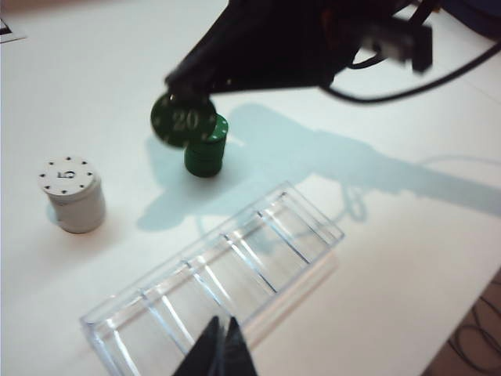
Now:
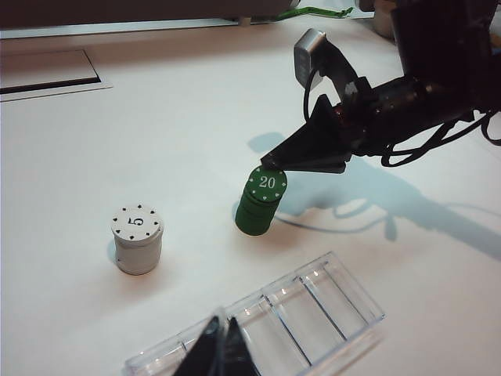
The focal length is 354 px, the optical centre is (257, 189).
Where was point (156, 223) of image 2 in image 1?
[89, 174]
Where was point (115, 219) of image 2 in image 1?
[42, 175]
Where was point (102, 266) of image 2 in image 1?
[42, 229]
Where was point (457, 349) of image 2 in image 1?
[416, 257]
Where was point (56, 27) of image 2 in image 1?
out of view
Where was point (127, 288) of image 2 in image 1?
[74, 247]
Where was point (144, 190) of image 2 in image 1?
[78, 144]
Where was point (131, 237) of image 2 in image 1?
[64, 192]
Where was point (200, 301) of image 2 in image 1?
[155, 250]
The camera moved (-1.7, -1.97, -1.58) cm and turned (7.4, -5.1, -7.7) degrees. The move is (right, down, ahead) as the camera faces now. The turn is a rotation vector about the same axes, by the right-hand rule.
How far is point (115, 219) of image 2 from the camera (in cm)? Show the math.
Same point in image 1: (42, 175)
Lens distortion: small
Without the rotation = (42, 175) rotated by (-7.4, 5.1, 7.7) degrees = (84, 195)
Shift in x = 84 - 115 = -31 px
Pixels from centre = 84 - 257 = -173 px
Depth = (focal length * move right - pixels from centre * move ahead) / shift = (354 * (-1.7) - (-173) * (-1.58)) / (-31) = (-601.8 - 273.34) / (-31) = -875.14 / (-31) = 28.2 cm
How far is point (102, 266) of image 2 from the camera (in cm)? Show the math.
Same point in image 1: (42, 229)
Lens distortion: small
Without the rotation = (42, 229) rotated by (-7.4, 5.1, 7.7) degrees = (73, 246)
Shift in x = 73 - 102 = -29 px
Pixels from centre = 73 - 257 = -184 px
Depth = (focal length * move right - pixels from centre * move ahead) / shift = (354 * (-1.7) - (-184) * (-1.58)) / (-29) = (-601.8 - 290.72) / (-29) = -892.52 / (-29) = 30.8 cm
